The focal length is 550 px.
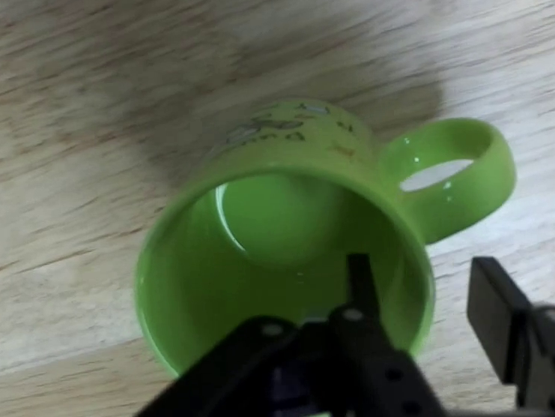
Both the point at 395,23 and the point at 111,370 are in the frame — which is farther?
the point at 111,370

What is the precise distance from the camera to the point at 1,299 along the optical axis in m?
0.279

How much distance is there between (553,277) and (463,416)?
0.183 meters

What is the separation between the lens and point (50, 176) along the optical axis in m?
0.252

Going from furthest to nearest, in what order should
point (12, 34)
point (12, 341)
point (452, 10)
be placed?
point (12, 341) → point (12, 34) → point (452, 10)

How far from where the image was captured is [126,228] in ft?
0.848

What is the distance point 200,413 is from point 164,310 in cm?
8.3

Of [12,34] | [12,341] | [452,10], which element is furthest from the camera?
[12,341]

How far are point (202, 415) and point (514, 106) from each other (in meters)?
0.186

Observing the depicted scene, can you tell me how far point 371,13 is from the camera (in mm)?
214

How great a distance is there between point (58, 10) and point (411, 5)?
13.7 centimetres

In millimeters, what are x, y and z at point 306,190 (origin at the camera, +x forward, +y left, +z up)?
(235, -13, 7)

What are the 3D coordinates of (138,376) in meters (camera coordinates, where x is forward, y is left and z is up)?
(0.291, 0.072, -0.088)

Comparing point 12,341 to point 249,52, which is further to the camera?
point 12,341

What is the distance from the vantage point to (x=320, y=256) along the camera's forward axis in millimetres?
240

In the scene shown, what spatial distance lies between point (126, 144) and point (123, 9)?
0.054 metres

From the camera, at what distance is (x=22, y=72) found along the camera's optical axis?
9.29 inches

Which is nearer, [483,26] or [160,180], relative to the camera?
[483,26]

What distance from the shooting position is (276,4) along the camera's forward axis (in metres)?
0.216

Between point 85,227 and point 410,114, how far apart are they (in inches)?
6.08

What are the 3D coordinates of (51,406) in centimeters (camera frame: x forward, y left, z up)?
(30.3, 12.1, -10.6)

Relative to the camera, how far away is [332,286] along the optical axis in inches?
8.84

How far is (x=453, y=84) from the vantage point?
0.220 m
